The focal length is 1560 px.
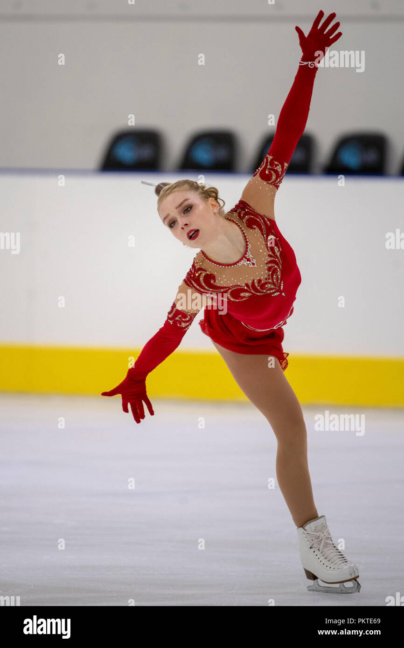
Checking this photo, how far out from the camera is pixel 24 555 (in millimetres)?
4914

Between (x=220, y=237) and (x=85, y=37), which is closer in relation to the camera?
(x=220, y=237)

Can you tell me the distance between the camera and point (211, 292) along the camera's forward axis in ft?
15.3

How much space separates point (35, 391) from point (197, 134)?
2420mm

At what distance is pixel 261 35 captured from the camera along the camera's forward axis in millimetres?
12133

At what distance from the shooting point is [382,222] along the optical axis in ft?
36.1

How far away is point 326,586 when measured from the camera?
172 inches

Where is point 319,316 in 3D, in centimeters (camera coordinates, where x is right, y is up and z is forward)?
(82, 5, 1086)

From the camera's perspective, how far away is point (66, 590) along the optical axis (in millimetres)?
4266

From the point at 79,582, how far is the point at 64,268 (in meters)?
7.28

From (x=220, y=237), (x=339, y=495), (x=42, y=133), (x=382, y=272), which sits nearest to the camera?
(x=220, y=237)

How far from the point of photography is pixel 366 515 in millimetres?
5926

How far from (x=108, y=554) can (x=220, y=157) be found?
7612mm

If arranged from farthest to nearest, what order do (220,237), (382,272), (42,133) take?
1. (42,133)
2. (382,272)
3. (220,237)

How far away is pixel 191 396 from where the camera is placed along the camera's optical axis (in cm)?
1136

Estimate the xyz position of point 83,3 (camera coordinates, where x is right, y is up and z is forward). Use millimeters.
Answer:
(-942, 2548, 12359)

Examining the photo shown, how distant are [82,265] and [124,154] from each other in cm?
129

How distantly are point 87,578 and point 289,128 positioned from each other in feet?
4.94

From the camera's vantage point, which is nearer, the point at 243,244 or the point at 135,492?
the point at 243,244

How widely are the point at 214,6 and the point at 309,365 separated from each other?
9.99 ft

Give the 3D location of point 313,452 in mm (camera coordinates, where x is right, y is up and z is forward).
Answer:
(610, -708, 8547)

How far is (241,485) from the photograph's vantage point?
7113mm

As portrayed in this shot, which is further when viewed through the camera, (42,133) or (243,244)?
(42,133)
